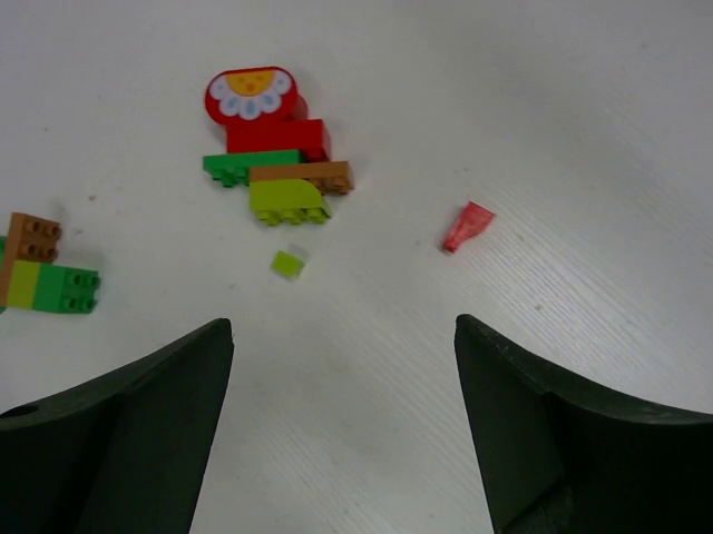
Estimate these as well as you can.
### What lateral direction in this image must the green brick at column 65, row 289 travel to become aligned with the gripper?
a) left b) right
b

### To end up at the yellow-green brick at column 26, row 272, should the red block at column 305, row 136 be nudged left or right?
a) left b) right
a

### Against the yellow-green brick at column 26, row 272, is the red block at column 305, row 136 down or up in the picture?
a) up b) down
a

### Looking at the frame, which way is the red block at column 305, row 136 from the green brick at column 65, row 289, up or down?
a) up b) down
a

